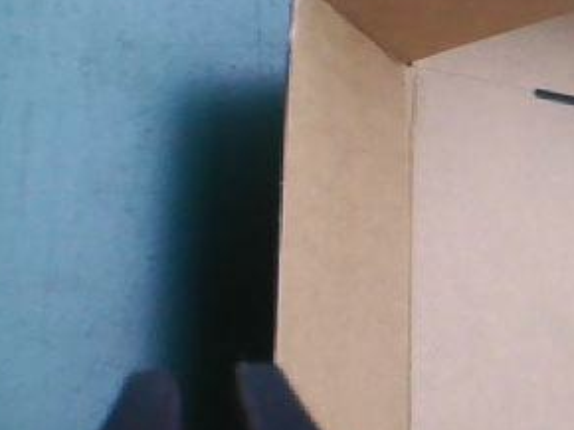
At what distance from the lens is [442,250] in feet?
1.30

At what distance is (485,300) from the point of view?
400 mm

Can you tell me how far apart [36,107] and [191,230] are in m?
0.07

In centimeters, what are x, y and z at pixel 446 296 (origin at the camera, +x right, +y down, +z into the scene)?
(6.2, 3.2, 39.2)

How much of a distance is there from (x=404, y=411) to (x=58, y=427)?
13.1 cm

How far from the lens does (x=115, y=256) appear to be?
337mm

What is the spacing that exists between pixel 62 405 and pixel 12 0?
141 mm

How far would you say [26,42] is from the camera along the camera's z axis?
1.104ft

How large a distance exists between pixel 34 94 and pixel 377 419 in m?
0.17

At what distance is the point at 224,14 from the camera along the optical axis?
1.225 feet

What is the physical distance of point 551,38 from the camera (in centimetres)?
44.0

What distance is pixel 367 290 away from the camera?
0.35 metres

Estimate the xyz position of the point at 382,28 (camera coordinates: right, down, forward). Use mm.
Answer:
(35, -69, 362)

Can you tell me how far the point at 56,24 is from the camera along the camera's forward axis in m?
0.34

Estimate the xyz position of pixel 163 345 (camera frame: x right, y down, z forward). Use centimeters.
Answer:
(-4.3, 4.5, 33.9)

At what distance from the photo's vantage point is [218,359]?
13.65 inches

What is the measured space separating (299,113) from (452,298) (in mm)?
119

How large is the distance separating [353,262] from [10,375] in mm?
122
